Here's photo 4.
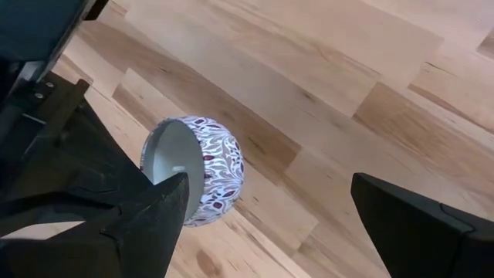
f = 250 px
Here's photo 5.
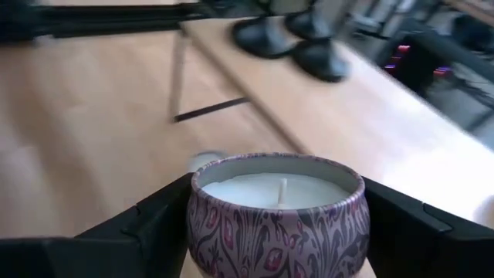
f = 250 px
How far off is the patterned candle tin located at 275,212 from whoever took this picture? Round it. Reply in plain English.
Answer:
The patterned candle tin located at 275,212 lies at roughly 0.06 meters from the camera.
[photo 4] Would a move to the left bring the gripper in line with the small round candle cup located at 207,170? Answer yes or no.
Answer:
yes
